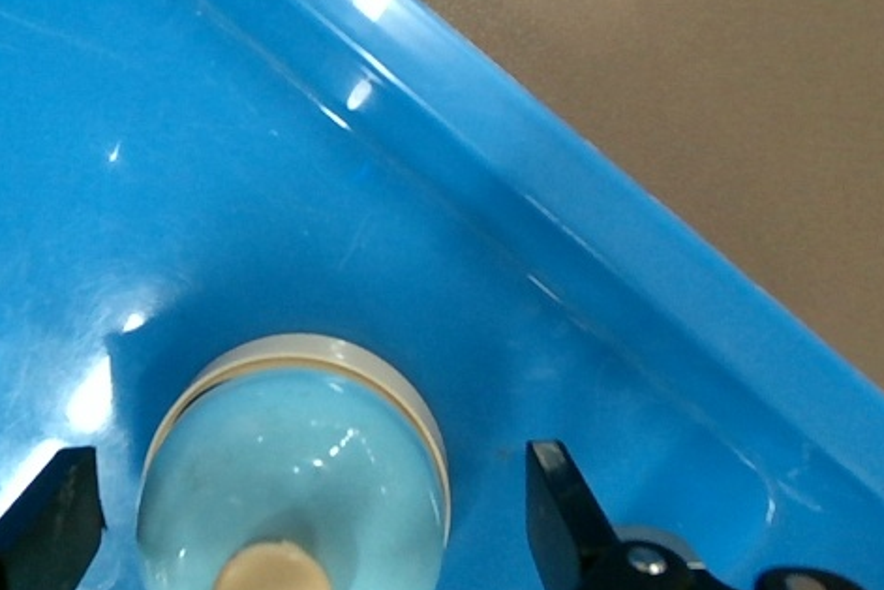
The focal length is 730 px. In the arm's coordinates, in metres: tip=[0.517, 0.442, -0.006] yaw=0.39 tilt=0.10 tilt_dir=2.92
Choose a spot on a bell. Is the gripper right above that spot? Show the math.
Bell: at (321, 436)
Going straight down, the gripper lands at: (312, 457)
Error right in the image ~ 0.007 m
Error up in the image ~ 0.017 m
Image right, in the arm's axes = (cos(yaw), sin(yaw)) = (cos(0.39), sin(0.39)) = (0.925, 0.380)
Image up, in the arm's axes = (-sin(yaw), cos(yaw)) = (-0.380, 0.925)
Move = error right * image right + error up * image up = 0.007 * (0.925, 0.380) + 0.017 * (-0.380, 0.925) = (0.000, 0.018) m
New position = tip + move = (0.517, 0.442) + (0.000, 0.018) = (0.517, 0.460) m
Length of the move = sqrt(0.000**2 + 0.018**2) = 0.018 m
Lined up (within 0.02 m)? 0.018 < 0.02, so yes
